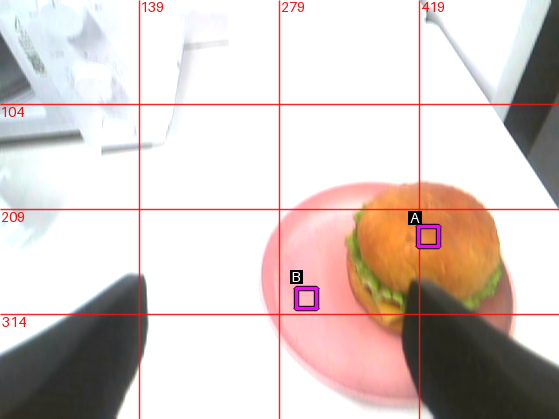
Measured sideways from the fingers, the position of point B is 3 centimeters to the right.
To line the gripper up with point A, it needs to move 11 centimeters to the right.
